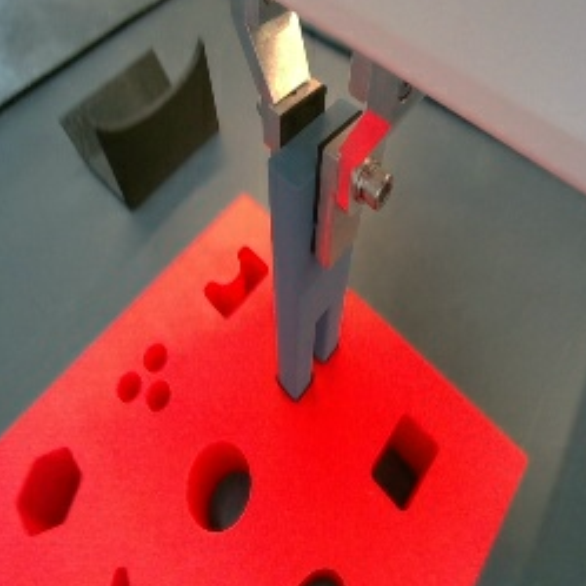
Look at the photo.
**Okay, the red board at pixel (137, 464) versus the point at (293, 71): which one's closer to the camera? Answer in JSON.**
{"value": "point at (293, 71)"}

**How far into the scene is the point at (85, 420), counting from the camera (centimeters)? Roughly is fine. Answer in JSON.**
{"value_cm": 21}

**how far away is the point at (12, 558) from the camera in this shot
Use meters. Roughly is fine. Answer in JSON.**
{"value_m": 0.18}

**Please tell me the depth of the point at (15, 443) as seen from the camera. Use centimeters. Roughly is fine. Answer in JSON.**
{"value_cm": 21}

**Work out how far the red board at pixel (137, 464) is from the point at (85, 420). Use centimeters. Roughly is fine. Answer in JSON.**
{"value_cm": 4}

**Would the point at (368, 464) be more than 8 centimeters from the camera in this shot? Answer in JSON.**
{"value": true}

